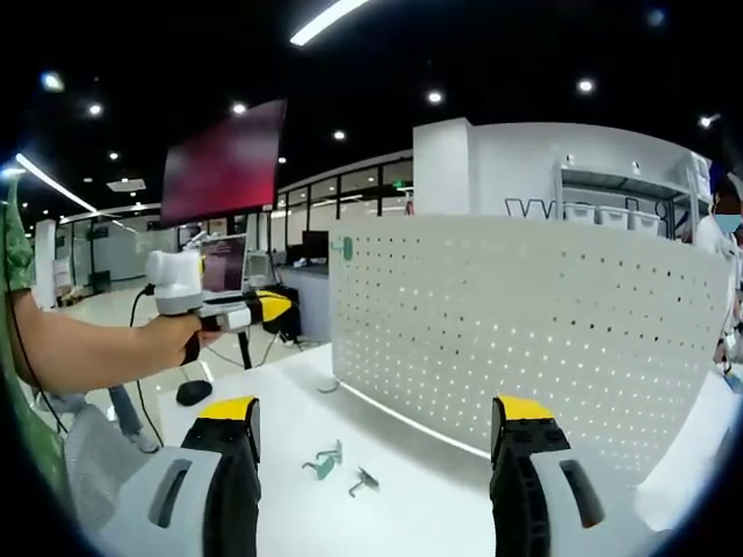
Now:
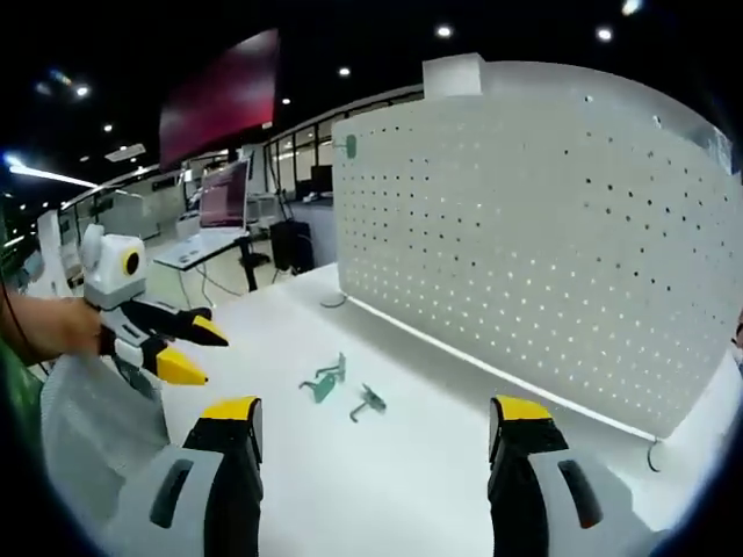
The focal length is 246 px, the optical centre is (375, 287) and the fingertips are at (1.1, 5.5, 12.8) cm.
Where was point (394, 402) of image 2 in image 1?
[389, 482]
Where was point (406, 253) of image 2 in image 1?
[397, 351]
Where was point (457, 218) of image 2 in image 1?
[447, 315]
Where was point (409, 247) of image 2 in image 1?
[400, 346]
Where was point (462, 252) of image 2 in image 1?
[452, 345]
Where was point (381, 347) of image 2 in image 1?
[376, 435]
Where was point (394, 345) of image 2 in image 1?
[388, 434]
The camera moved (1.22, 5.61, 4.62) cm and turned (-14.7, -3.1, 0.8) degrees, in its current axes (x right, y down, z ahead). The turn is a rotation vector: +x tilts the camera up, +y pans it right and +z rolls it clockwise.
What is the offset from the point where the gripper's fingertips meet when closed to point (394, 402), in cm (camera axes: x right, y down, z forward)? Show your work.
Same point in image 1: (389, 482)
Lens distortion: too large to triangulate
Depth ≈ 28.5 cm
Right of the camera ≈ 2.4 cm
Down from the camera ≈ 14.6 cm
From the fingertips = (right, down, depth) - fingertips = (2.4, 14.6, 28.5) - (1.1, 5.5, 12.8) = (1.3, 9.1, 15.7) cm
Would closing now pinch that exact spot? no
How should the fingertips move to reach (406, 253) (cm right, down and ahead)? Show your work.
Same point in image 1: (397, 351)
Lens distortion: too large to triangulate
Depth ≈ 37.2 cm
Right of the camera = (x - centre x) * depth / focal length = (406 - 375) * 37.2 / 246 = 4.7 cm
Down from the camera = (y - centre y) * depth / focal length = (253 - 287) * 37.2 / 246 = -5.1 cm
From the fingertips = (right, down, depth) - fingertips = (4.7, -5.1, 37.2) - (1.1, 5.5, 12.8) = (3.6, -10.6, 24.4) cm
Would closing now pinch that exact spot? no
